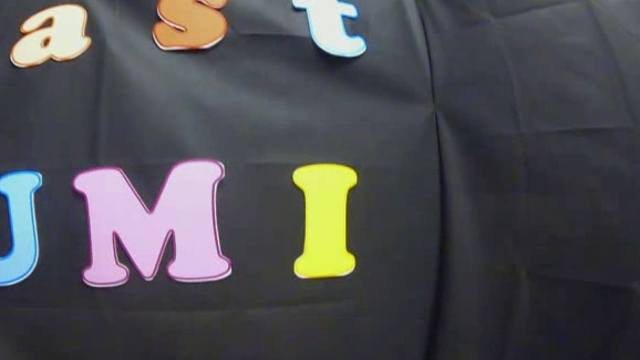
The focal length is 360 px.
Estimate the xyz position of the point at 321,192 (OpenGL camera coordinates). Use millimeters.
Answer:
(5, -34, -909)

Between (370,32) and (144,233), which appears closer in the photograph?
(144,233)

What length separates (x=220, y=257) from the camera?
81.4 centimetres

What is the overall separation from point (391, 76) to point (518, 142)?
1.413 ft

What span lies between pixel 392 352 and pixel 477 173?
2.034ft

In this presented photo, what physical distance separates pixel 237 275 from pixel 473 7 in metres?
1.120

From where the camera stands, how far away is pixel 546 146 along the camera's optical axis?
0.743 metres

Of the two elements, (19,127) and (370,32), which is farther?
(370,32)

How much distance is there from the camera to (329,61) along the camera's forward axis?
3.210 ft

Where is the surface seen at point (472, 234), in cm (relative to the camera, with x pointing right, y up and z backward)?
(42.5, -15.1, -91.5)

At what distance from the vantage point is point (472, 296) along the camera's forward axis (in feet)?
2.894

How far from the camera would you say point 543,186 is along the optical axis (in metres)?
0.748

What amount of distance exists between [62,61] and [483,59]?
3.803ft

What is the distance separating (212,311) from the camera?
788mm

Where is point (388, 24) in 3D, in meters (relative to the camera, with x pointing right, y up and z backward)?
(0.244, 0.573, -1.058)

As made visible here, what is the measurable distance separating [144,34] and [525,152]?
1.041 m

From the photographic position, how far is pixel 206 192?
2.707ft

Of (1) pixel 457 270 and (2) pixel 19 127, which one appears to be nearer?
(2) pixel 19 127

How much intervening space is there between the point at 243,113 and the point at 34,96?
57.6 cm

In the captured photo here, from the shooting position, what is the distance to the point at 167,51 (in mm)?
842

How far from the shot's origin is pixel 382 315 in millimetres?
925
